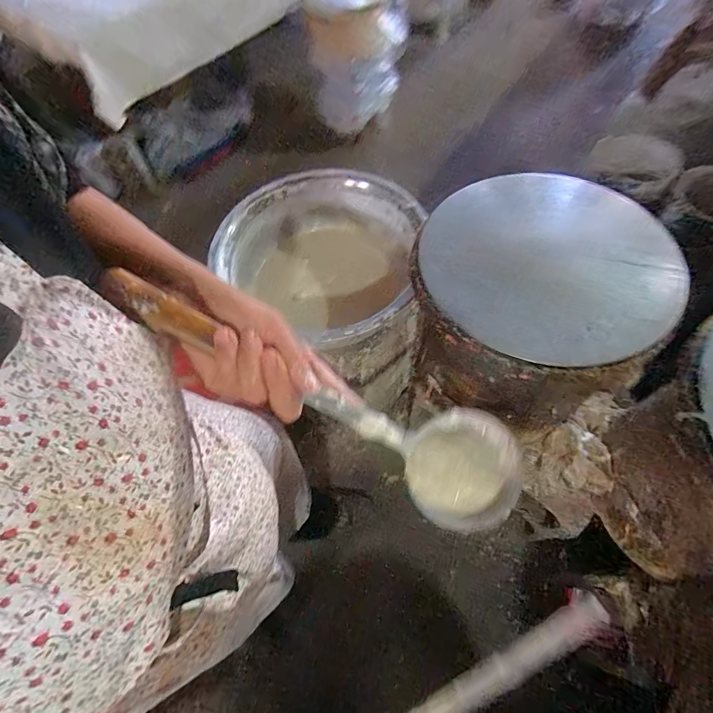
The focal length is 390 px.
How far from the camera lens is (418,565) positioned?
50.30 inches

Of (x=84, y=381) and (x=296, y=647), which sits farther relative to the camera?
(x=296, y=647)

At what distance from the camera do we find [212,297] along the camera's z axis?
0.314 metres

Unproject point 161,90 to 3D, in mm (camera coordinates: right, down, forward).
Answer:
(-1130, -1542, 2276)

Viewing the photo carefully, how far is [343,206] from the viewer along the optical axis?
3.294 ft

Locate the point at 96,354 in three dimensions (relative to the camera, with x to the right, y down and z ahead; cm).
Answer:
(-15.1, -0.1, 22.9)

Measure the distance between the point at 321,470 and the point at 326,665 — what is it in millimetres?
550

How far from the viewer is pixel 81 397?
0.217 meters

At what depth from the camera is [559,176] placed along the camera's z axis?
2.384 feet

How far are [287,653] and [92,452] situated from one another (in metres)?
1.056

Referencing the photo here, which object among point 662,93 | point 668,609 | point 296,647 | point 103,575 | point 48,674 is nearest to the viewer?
point 48,674

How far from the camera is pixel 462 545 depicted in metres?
1.291

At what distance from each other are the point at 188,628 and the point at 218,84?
8.993ft

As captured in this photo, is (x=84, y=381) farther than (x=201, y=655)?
No

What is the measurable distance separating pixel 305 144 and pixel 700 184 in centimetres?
197.1

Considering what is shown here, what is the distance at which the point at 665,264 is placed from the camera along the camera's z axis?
59.8 centimetres

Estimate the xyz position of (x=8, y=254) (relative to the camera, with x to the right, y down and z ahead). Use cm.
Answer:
(-17.6, -5.1, 19.8)

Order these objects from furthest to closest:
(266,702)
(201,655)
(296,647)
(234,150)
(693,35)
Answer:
1. (234,150)
2. (693,35)
3. (296,647)
4. (266,702)
5. (201,655)

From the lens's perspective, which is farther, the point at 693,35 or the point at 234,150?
the point at 234,150

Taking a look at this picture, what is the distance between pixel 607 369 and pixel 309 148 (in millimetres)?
2284

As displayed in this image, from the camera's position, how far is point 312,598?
3.720ft

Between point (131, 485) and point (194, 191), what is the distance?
2.658 m

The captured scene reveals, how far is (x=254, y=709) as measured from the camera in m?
0.900
